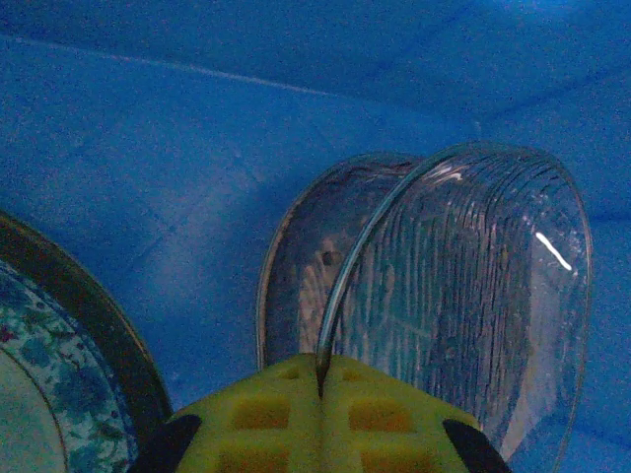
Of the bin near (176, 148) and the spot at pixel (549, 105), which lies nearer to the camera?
The bin near (176, 148).
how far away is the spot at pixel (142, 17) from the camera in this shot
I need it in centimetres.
10.3 centimetres.
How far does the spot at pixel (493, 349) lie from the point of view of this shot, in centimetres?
15.7 centimetres.
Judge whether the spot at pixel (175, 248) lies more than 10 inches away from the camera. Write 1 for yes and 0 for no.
0
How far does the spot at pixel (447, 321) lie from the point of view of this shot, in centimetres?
14.4 centimetres.
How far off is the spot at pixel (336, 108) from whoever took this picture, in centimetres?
16.2 centimetres.
